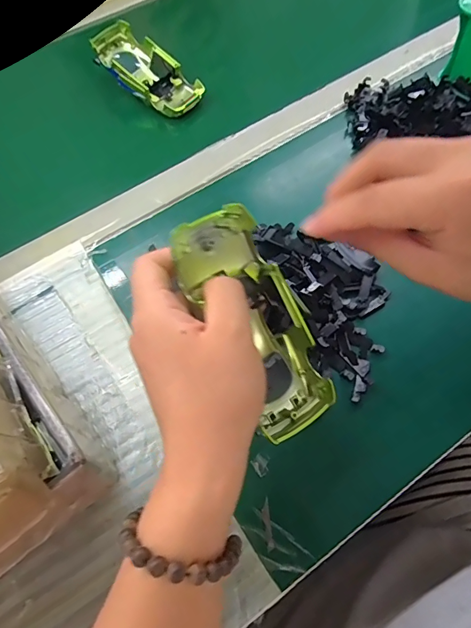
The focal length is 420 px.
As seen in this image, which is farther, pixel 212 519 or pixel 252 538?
pixel 252 538

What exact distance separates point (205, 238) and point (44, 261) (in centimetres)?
19.3

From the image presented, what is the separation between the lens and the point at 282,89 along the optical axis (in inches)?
35.81

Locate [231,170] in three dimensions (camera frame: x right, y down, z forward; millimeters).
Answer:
(-4, -139, 406)

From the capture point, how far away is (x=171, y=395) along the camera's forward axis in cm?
20.0

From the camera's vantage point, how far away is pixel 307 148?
424 millimetres

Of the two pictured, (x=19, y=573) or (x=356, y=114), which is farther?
(x=356, y=114)

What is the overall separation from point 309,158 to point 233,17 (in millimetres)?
558

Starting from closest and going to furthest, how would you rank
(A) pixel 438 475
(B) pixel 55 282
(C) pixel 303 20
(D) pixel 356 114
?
(B) pixel 55 282 < (D) pixel 356 114 < (A) pixel 438 475 < (C) pixel 303 20

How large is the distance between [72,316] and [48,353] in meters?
0.035

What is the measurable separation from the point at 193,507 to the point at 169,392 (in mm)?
52

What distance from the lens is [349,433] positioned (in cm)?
29.0

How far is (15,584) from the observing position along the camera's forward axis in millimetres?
254

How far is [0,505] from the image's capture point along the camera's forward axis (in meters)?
0.191

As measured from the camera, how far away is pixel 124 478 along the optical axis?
28.3cm

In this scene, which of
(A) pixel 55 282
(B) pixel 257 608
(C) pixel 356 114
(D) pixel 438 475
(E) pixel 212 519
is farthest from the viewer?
(D) pixel 438 475

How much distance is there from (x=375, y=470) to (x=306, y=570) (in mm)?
76

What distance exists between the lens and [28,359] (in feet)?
0.916

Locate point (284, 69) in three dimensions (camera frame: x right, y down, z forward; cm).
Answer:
(10.5, -51.7, 89.1)

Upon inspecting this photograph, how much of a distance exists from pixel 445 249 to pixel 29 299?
31.1cm

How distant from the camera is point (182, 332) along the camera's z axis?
19.9 centimetres

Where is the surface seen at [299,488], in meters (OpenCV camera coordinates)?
(0.042, 0.114, 0.275)

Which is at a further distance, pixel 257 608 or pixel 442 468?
pixel 442 468
